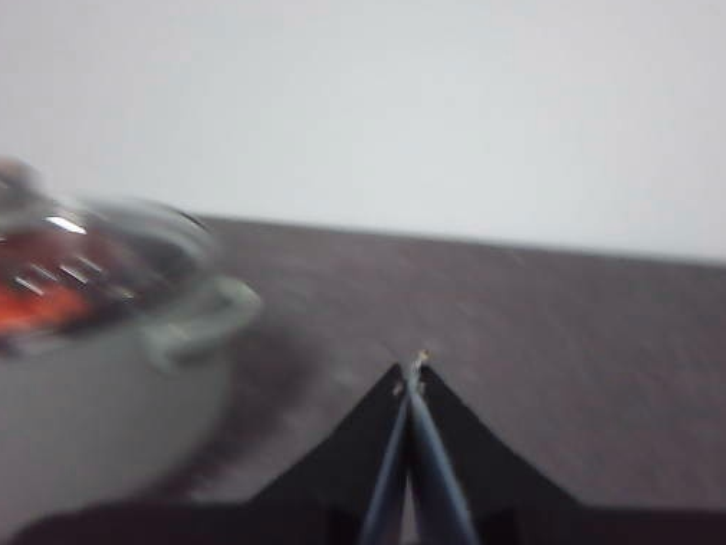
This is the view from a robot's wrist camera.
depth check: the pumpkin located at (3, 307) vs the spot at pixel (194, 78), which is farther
the spot at pixel (194, 78)
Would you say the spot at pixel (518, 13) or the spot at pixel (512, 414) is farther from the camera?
the spot at pixel (518, 13)
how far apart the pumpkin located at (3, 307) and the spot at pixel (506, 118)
21.7 inches
